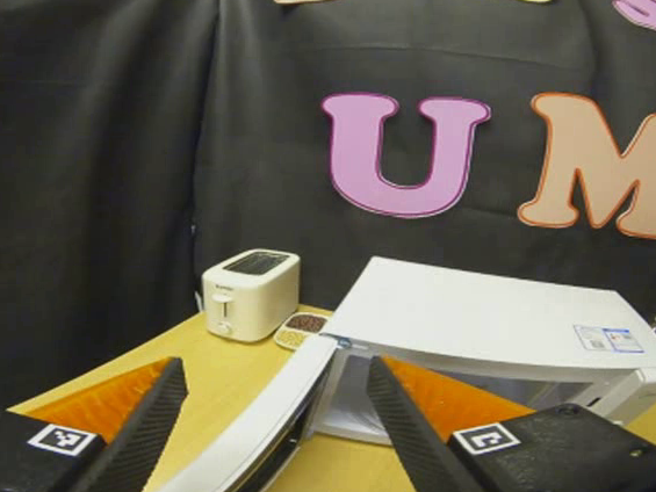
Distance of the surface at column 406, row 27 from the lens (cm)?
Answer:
about 59.3 cm
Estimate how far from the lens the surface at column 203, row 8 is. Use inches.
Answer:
about 27.5 in
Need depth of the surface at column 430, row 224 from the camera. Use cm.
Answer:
about 67.0 cm
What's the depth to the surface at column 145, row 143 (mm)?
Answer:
about 688 mm
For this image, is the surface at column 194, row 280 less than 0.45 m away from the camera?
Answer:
no
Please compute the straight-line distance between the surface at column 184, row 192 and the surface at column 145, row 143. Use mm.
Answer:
about 177 mm
